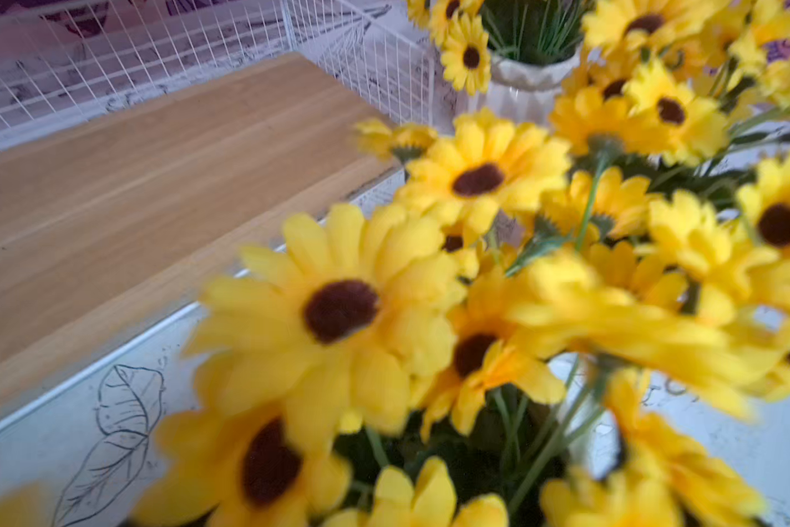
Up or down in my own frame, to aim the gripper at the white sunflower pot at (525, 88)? You'd move up.
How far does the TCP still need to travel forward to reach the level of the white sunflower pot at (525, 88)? Looks like 215 mm.
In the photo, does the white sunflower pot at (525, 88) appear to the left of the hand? no
